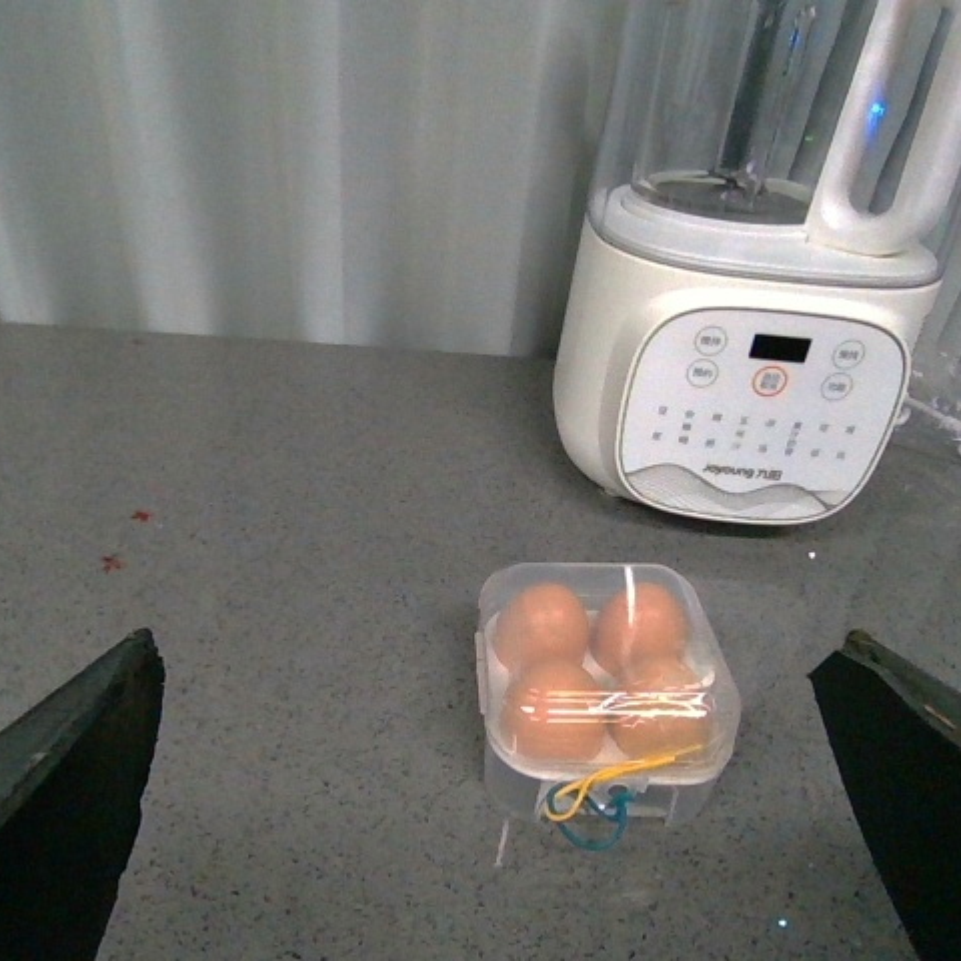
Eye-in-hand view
- For a product photo, which of the egg at (551, 719) or the box at (605, 675) would fit in the smaller light tent?
- the egg
- If a gripper can open just wide enough to grasp the box at (605, 675), can it open wide enough to grasp the egg at (551, 719)?
- yes
